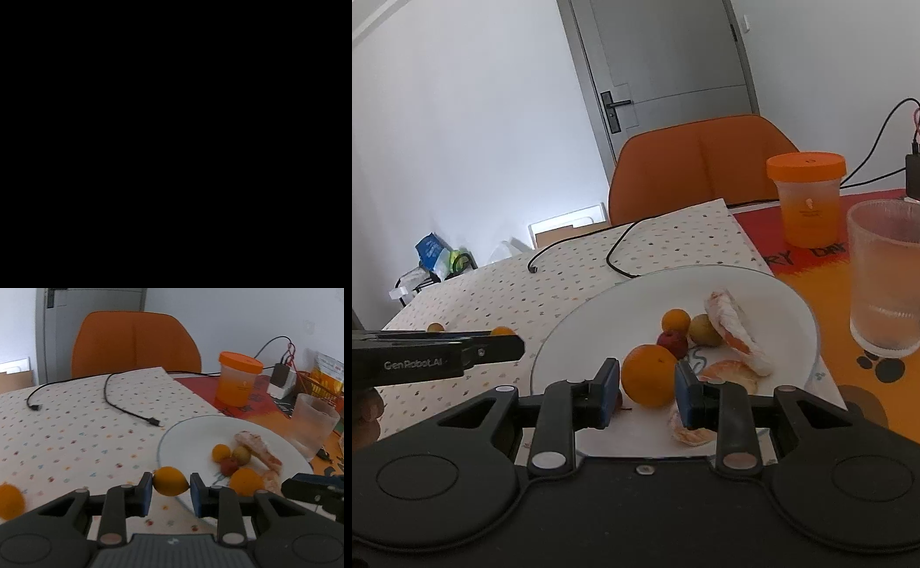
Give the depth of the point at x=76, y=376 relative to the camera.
21.2 inches
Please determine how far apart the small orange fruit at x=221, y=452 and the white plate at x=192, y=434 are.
1.8 inches
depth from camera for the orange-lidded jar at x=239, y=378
16.1 inches
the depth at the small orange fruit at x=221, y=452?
10.3 inches
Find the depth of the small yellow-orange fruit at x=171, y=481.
5.5 inches
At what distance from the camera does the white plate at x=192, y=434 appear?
10.9 inches
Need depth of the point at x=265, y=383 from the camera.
25.7 inches
